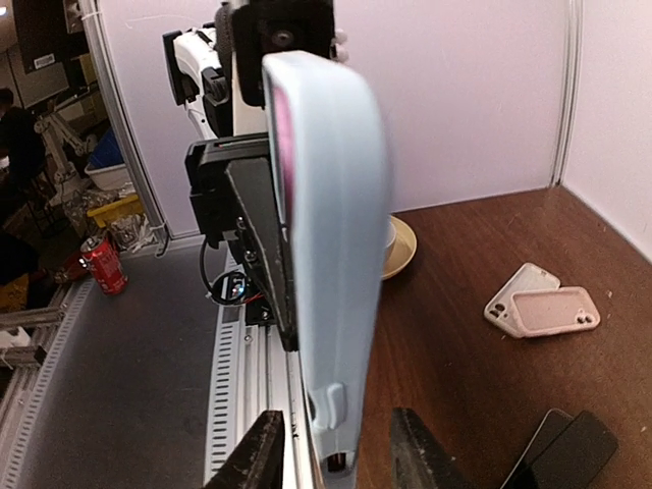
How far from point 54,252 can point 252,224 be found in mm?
3349

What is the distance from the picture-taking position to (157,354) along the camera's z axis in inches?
18.99

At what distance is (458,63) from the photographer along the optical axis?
61.7cm

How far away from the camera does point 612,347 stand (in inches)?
14.76

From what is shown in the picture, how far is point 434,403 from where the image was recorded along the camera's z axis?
37.8 cm

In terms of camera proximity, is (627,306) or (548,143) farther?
(548,143)

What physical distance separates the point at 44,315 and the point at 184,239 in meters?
0.374

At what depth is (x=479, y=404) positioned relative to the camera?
0.364m

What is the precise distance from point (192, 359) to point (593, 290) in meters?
0.663

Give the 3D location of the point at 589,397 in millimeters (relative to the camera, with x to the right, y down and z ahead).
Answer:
(335, 201, 328)

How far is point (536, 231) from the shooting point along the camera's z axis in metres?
0.618

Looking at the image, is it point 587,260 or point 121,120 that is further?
point 121,120

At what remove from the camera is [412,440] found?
2.82 inches

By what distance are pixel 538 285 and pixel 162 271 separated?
708 millimetres

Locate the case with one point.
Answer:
(337, 255)

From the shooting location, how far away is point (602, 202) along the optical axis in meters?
0.643

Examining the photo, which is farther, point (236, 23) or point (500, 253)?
point (500, 253)

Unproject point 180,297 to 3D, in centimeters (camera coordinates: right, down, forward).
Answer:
(-27.4, 10.2, 58.6)
